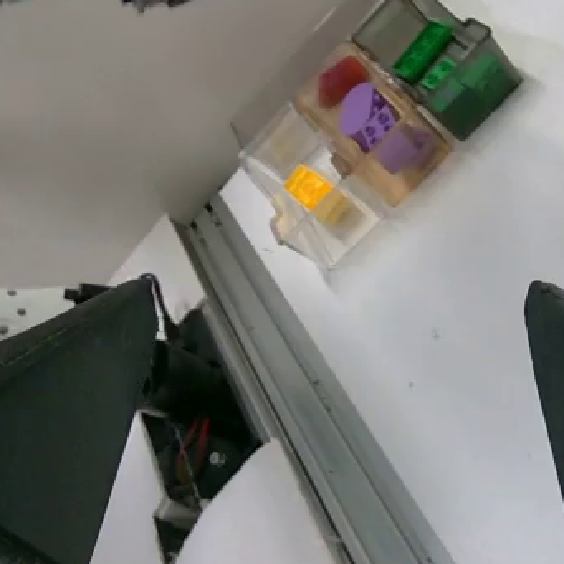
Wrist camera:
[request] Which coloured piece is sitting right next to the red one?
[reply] The purple piece is right next to the red one, in the same orange-tinted container.
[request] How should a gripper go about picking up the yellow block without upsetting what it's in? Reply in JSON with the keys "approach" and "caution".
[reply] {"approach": "come down from above through the open top and pinch the block gently by opposite sides", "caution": "avoid bumping the clear walls, which could tip or shift the container"}
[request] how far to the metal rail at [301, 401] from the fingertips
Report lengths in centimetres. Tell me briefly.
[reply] My estimate: 41 centimetres.
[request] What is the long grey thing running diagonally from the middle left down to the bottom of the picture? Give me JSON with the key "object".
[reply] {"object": "metal rail"}
